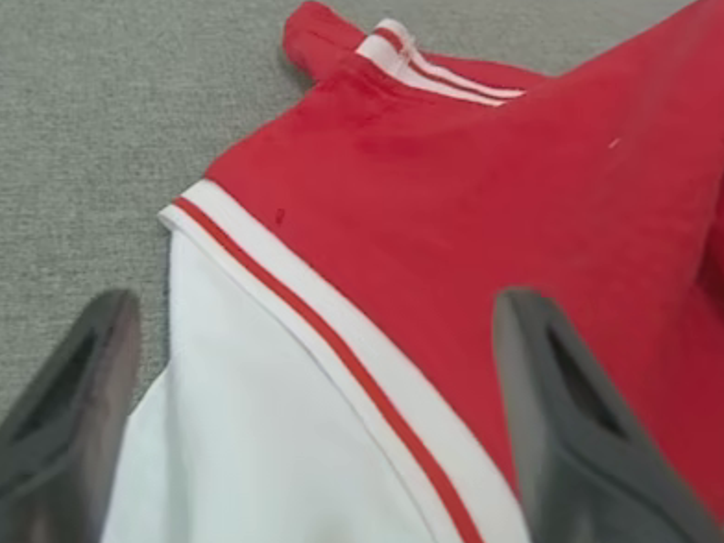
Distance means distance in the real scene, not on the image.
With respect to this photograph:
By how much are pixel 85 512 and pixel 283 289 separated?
13.2 centimetres

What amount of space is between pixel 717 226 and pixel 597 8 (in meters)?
0.19

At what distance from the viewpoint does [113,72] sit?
0.29m

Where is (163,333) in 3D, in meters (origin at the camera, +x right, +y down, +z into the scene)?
(-0.049, 0.015, 0.220)

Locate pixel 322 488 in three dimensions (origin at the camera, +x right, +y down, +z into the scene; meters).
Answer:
(-0.009, 0.043, 0.181)

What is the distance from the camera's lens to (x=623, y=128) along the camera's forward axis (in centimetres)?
23.3

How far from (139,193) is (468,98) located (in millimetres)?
101

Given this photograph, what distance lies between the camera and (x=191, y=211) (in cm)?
23.4

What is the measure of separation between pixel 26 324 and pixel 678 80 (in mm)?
170

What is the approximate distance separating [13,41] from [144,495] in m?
0.18

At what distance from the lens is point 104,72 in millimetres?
285

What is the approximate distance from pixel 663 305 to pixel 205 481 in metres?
0.11

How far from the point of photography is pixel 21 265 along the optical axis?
225mm

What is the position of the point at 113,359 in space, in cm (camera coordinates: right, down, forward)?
(-2.7, 0.9, 9.6)

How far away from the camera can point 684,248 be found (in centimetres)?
21.2

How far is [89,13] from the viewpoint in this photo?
12.28 inches

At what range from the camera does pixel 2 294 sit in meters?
0.22

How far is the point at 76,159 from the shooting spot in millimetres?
255
